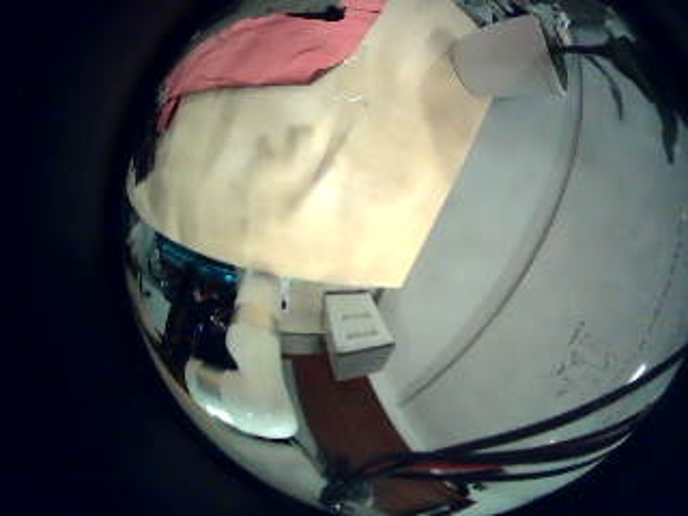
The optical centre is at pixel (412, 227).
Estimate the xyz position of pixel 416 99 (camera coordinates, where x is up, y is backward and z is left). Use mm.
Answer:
(242, -257, -6)

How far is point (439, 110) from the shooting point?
0.289 metres

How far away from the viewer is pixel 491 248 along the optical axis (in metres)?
0.705

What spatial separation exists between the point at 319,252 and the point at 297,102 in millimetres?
267

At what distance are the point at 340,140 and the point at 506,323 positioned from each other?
829 millimetres

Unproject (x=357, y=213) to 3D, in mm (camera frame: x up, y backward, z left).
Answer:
(25, -298, 105)

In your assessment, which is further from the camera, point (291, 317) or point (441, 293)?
point (291, 317)

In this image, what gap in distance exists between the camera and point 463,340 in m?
0.696

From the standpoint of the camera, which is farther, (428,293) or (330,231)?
(428,293)

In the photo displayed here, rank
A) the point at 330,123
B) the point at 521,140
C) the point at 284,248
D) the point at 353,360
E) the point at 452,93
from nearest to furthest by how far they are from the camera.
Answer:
the point at 330,123
the point at 284,248
the point at 452,93
the point at 521,140
the point at 353,360

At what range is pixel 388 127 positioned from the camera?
0.847 ft

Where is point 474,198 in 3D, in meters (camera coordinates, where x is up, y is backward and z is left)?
(0.150, -0.817, -0.323)

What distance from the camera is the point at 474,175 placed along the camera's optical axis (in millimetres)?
841

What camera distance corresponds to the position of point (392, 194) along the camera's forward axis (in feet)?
1.042

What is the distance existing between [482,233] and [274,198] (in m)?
0.787

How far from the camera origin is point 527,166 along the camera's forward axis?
0.621 m

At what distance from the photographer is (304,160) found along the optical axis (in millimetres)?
214

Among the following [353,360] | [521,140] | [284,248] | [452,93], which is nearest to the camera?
[284,248]

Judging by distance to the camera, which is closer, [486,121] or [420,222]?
[420,222]

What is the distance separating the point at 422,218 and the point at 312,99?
0.319m

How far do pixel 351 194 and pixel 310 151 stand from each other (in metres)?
0.101

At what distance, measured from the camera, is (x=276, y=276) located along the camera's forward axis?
0.267 m

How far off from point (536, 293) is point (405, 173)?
0.658 metres
